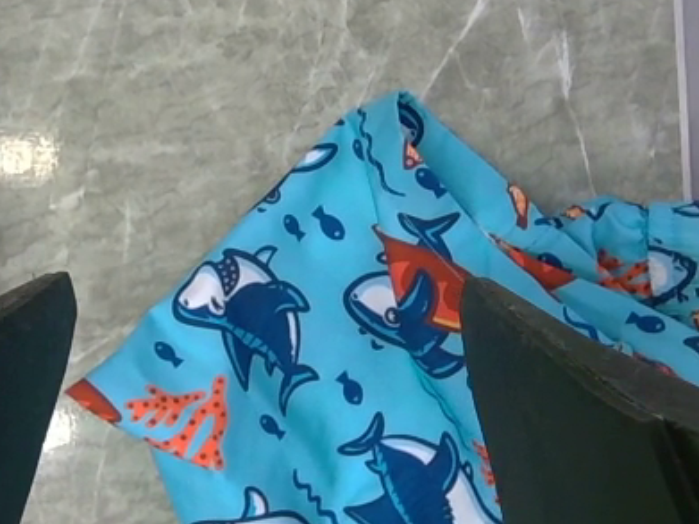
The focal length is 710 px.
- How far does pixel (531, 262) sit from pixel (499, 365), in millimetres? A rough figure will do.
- 185 mm
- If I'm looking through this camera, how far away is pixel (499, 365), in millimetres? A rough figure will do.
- 125 mm
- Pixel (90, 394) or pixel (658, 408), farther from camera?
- pixel (90, 394)
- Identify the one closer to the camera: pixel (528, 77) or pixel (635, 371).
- pixel (635, 371)
